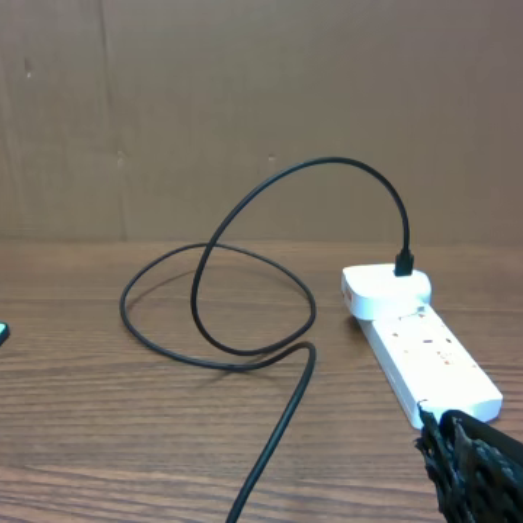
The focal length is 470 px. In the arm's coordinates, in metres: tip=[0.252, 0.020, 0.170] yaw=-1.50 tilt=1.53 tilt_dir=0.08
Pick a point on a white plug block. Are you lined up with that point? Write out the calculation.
White plug block: pixel (438, 379)
Going straight down, the gripper lands: below the image
Error right in the image ≈ 0.158 m
Error up in the image ≈ 0.194 m
Image right, in the arm's axes = (cos(yaw), sin(yaw)) = (cos(-1.50), sin(-1.50)) = (0.071, -0.997)
Image up, in the arm's axes = (-sin(yaw), cos(yaw)) = (0.997, 0.071)
Move = error right × image right + error up × image up = 0.158 × (0.071, -0.997) + 0.194 × (0.997, 0.071) = (0.205, -0.144) m
Goal = tip + move = (0.252, 0.020) + (0.205, -0.144) = (0.457, -0.124) m
Distance to move = √(0.205² + (-0.144)²) = 0.251 m
Lined up (within 0.02 m)? 0.251 ≥ 0.02, so no
